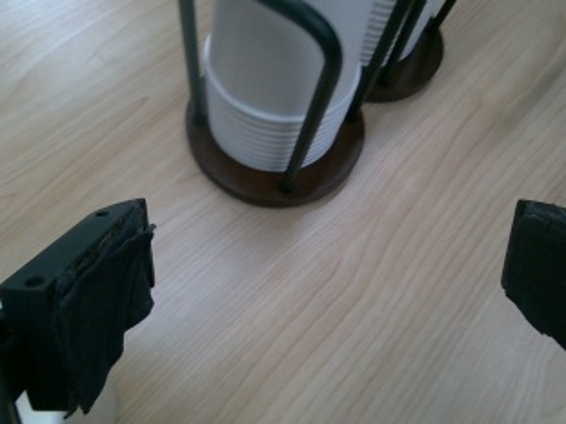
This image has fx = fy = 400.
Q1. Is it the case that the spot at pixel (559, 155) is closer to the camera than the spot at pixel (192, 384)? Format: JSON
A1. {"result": false}

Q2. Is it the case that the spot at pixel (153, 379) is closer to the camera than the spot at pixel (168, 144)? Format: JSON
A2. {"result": true}

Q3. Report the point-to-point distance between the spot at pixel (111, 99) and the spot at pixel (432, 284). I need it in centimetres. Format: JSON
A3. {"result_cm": 21.9}

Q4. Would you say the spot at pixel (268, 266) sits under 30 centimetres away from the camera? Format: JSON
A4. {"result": true}

